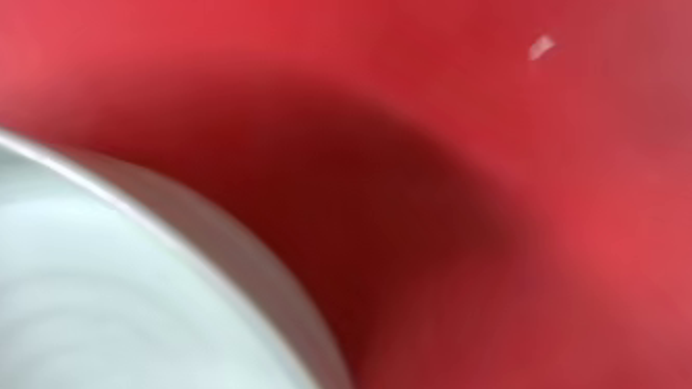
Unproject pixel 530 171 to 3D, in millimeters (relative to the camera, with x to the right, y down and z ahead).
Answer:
(36, -4, 129)

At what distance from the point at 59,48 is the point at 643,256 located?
0.12 meters

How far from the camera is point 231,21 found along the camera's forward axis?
0.399 feet

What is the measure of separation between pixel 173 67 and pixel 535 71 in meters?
0.07

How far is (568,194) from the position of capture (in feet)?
0.43

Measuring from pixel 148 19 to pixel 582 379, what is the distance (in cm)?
10.9

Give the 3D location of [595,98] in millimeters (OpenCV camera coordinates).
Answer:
(48, -18, 127)

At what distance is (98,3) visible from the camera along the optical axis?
120mm

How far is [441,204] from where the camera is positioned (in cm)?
12.8

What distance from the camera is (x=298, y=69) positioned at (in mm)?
123

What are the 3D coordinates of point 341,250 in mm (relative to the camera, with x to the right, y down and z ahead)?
(-1, 11, 128)

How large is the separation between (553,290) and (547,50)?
0.05m

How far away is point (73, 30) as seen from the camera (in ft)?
0.39

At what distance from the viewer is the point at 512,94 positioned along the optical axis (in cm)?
12.6

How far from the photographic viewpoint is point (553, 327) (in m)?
0.13

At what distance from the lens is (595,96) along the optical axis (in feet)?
0.42

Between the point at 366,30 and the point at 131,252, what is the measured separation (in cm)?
5.7

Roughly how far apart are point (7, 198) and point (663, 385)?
0.13 m
